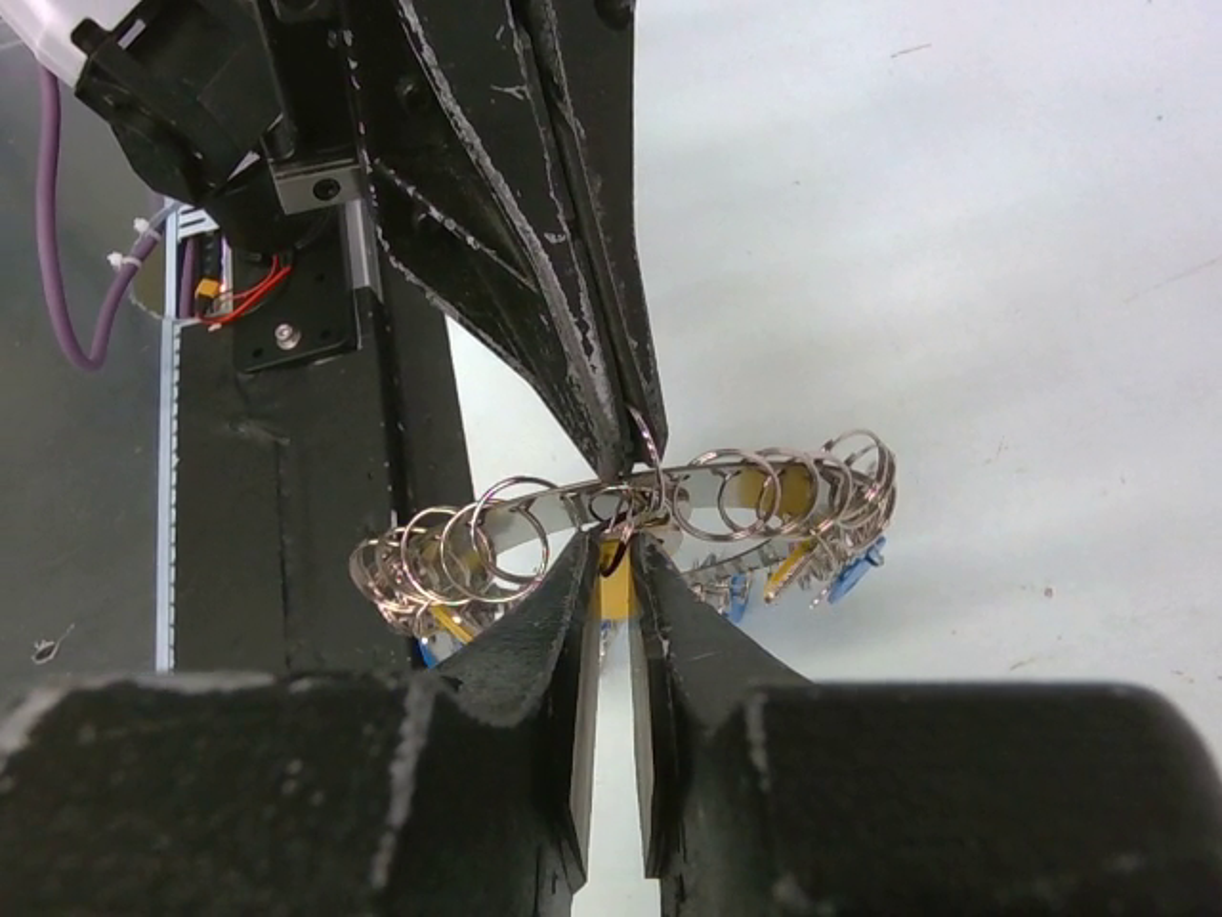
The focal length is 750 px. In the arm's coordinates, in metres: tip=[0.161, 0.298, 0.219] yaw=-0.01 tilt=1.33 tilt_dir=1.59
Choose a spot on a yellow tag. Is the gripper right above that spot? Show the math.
Yellow tag: at (608, 553)
Where the gripper would land: (615, 550)
Gap right in the picture ≈ -0.002 m
Gap up in the picture ≈ -0.001 m
Picture right, in the arm's axes = (cos(yaw), sin(yaw)) = (cos(-0.01), sin(-0.01)) = (1.000, -0.010)
Picture up, in the arm's axes = (-sin(yaw), cos(yaw)) = (0.010, 1.000)
Move = gap right · picture right + gap up · picture up = -0.002 · (1.000, -0.010) + (-0.001) · (0.010, 1.000) = (-0.002, -0.001) m
Target = tip + move = (0.161, 0.298) + (-0.002, -0.001) = (0.159, 0.297) m
Distance to move = √((-0.002)² + (-0.001)²) = 0.002 m
Lined up (within 0.02 m)? 0.002 < 0.02, so yes
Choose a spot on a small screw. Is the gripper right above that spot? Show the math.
Small screw: at (287, 335)
Where the gripper would land: (615, 550)
Gap right in the picture ≈ -0.211 m
Gap up in the picture ≈ 0.196 m
Picture right, in the arm's axes = (cos(yaw), sin(yaw)) = (cos(-0.01), sin(-0.01)) = (1.000, -0.010)
Picture up, in the arm's axes = (-sin(yaw), cos(yaw)) = (0.010, 1.000)
Move = gap right · picture right + gap up · picture up = -0.211 · (1.000, -0.010) + 0.196 · (0.010, 1.000) = (-0.209, 0.198) m
Target = tip + move = (0.161, 0.298) + (-0.209, 0.198) = (-0.048, 0.496) m
Distance to move = √((-0.209)² + 0.198²) = 0.288 m
Lined up (within 0.02 m)? 0.288 ≥ 0.02, so no
